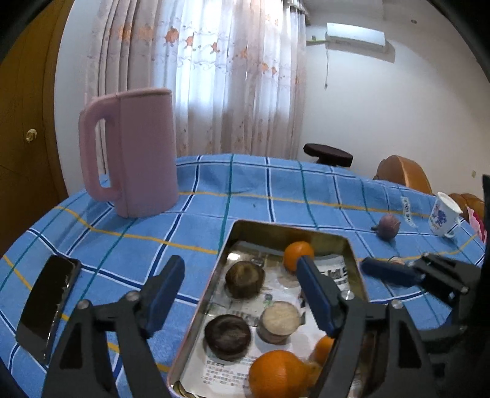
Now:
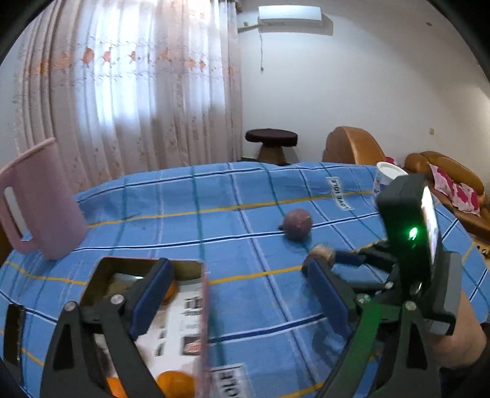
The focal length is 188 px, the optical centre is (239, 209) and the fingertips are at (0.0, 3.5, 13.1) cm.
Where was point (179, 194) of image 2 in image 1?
[287, 183]
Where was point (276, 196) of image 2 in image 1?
[366, 203]
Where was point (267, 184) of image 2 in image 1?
[360, 191]
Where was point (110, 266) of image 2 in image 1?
[238, 231]
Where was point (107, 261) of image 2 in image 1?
[242, 225]
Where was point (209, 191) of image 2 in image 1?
[316, 186]
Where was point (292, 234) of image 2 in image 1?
[386, 234]
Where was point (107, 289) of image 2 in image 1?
[227, 256]
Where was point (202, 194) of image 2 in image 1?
[309, 187]
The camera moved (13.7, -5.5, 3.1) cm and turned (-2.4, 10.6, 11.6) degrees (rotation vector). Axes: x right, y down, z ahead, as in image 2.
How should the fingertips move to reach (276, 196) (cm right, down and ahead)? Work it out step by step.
In image 1: (366, 203)
Lens distortion: too large to triangulate
Depth by eye ≈ 37.5 cm
Right of the camera = (x − centre x) × depth / focal length = (276 − 239) × 37.5 / 188 = 7.4 cm
Down from the camera = (y − centre y) × depth / focal length = (196 − 209) × 37.5 / 188 = -2.6 cm
Offset = (right, down, depth) − fingertips = (7.4, -2.6, 37.5) − (0.0, 3.5, 13.1) = (7.4, -6.1, 24.4) cm
Would closing now pinch that exact spot? no
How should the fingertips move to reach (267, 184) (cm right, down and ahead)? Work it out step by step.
In image 1: (360, 191)
Lens distortion: too large to triangulate
Depth by eye ≈ 37.8 cm
Right of the camera ≈ 5.8 cm
Down from the camera ≈ -5.1 cm
Offset = (right, down, depth) − fingertips = (5.8, -5.1, 37.8) − (0.0, 3.5, 13.1) = (5.8, -8.6, 24.7) cm
Would closing now pinch that exact spot? no
